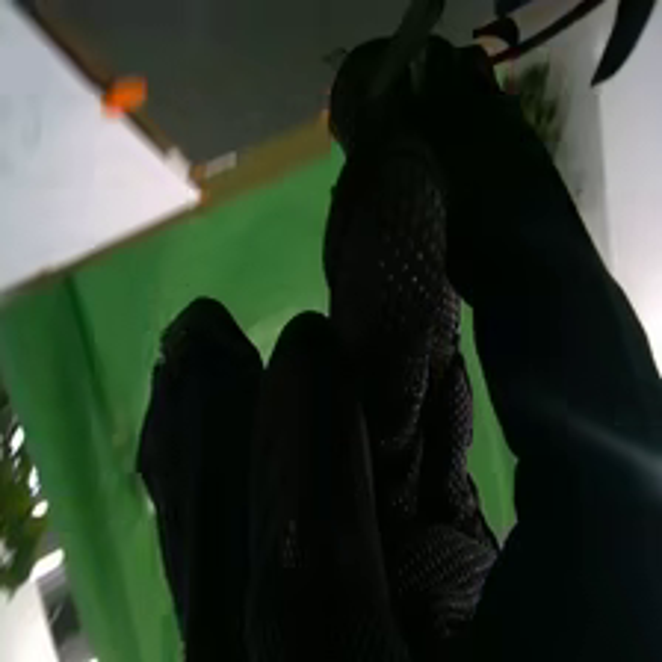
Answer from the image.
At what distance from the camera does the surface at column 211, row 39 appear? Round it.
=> 15 centimeters
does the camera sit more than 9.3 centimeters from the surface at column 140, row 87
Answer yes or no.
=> Yes
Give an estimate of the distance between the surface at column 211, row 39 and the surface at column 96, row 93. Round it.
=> 5 centimeters
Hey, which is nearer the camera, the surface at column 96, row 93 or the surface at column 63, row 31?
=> The surface at column 63, row 31
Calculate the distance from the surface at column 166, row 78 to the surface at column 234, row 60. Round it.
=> 3 centimeters
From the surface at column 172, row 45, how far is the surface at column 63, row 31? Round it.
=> 4 centimeters
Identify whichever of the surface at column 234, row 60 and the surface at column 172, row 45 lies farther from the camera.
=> The surface at column 234, row 60
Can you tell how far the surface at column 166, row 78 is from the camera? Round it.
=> 16 centimeters
